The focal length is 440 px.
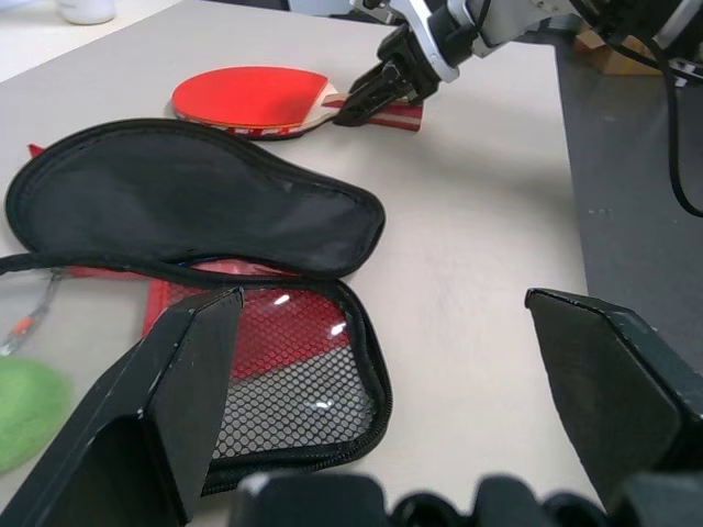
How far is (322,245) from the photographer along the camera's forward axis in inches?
11.84

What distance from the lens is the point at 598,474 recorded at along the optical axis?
75 millimetres

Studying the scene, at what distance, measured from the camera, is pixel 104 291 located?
0.848 feet

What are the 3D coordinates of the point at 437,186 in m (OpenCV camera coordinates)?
(0.076, -0.069, 0.380)

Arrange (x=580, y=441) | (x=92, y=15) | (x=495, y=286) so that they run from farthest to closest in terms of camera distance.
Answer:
(x=92, y=15) > (x=495, y=286) > (x=580, y=441)

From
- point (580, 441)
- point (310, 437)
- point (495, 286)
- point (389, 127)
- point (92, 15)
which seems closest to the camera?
point (580, 441)

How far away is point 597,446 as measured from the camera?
2.96 inches

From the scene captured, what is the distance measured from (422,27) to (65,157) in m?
0.304

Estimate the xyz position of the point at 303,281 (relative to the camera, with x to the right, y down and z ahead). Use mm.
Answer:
(-29, 10, 267)

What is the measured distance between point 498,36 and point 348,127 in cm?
16.3

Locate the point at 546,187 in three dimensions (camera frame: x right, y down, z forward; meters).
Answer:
(0.168, -0.067, 0.372)

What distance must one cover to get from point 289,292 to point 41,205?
19.2 centimetres

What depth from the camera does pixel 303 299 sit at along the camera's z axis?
263mm

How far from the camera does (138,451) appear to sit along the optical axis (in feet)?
0.197

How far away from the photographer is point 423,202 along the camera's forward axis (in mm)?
364

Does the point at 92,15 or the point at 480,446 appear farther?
the point at 92,15

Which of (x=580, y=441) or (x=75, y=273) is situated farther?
(x=75, y=273)

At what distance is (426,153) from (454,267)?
6.03 inches

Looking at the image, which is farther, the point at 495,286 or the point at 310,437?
the point at 495,286

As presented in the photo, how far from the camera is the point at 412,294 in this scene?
290mm

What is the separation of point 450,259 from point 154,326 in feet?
0.870

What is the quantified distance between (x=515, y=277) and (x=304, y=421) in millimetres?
181

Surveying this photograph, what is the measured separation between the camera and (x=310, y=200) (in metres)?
0.341
